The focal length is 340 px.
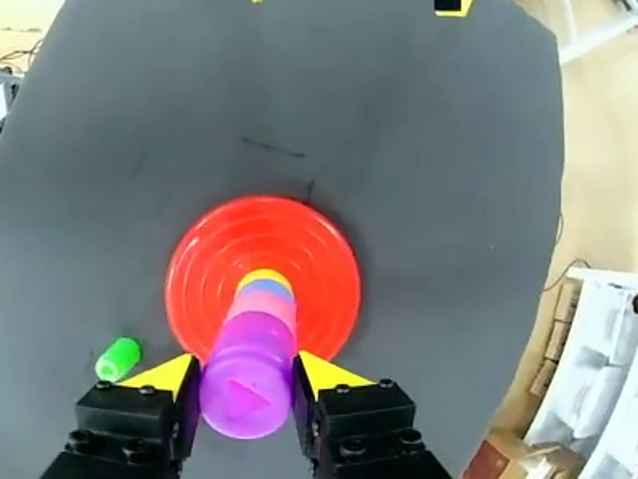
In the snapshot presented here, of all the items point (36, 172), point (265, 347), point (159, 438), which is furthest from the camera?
point (36, 172)

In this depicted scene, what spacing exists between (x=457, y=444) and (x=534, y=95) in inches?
17.64

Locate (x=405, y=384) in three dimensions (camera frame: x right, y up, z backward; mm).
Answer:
(97, -152, -330)

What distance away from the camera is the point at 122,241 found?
0.28m

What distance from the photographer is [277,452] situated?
308mm

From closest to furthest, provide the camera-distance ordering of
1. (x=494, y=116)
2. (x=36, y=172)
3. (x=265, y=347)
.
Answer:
(x=265, y=347) → (x=36, y=172) → (x=494, y=116)

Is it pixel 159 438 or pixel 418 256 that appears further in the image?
pixel 418 256

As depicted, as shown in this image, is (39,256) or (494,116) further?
(494,116)

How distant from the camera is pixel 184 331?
0.27 meters

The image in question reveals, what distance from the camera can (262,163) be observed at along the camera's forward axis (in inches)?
11.73

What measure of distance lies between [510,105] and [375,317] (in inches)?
11.77

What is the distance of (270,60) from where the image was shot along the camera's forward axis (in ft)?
0.97

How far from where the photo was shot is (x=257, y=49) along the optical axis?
293mm

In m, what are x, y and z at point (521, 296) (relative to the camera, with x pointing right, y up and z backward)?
(0.247, -0.067, -0.354)

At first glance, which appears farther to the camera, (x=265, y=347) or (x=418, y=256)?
(x=418, y=256)

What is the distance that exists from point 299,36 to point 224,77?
0.295 ft

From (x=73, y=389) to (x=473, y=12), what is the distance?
2.155 feet

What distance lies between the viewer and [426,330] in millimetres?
332

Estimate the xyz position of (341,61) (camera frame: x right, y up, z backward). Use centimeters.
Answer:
(2.9, 17.7, -30.9)

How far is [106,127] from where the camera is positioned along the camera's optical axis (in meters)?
0.27

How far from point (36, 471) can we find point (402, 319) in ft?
1.67

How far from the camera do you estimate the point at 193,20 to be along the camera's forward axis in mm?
280

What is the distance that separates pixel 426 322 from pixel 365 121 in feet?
0.68
